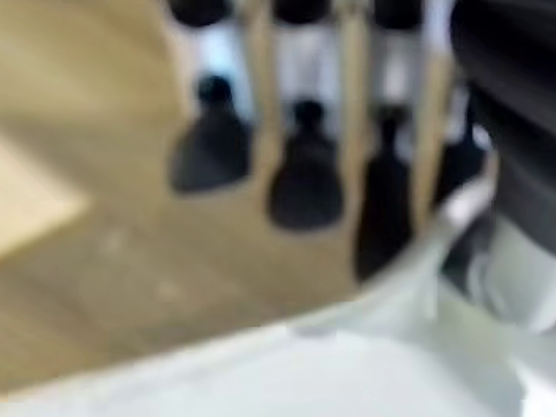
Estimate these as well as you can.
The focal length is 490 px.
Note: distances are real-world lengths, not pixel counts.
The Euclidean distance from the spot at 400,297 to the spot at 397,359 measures 0.017 meters.
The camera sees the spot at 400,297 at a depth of 0.128 meters.
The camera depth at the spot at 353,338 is 0.132 meters.
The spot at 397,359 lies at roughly 0.130 meters from the camera.
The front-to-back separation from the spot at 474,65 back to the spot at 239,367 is 0.072 meters.
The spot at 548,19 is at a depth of 0.064 meters.
